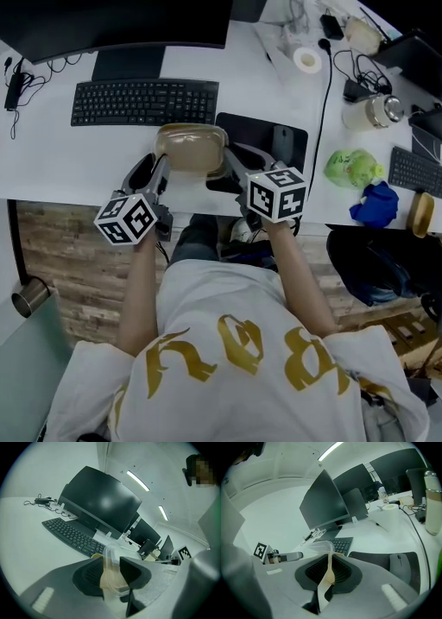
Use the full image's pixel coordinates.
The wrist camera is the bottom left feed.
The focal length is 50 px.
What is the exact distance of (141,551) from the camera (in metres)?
0.663

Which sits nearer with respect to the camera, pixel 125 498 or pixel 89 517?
pixel 125 498

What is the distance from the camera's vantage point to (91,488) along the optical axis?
0.885 ft

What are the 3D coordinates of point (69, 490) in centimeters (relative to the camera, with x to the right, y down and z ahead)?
(-27.8, -27.2, 24.4)

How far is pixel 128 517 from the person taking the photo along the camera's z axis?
35.0 cm

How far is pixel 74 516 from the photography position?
42.1 cm

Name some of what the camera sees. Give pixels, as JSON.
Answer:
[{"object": "container", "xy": [116, 570]}]

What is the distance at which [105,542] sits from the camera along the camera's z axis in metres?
0.397

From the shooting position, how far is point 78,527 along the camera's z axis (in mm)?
316

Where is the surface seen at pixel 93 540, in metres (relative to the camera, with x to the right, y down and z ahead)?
(-0.101, 0.054, 0.292)

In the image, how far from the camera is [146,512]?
106.15 inches

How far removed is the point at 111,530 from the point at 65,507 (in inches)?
20.85

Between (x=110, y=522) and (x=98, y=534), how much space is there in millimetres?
174

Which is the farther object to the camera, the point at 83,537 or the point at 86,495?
the point at 86,495

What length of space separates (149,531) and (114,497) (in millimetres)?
809

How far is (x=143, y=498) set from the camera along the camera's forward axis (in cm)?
241.3

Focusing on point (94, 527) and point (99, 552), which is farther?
point (94, 527)

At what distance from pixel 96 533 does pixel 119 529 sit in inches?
7.86
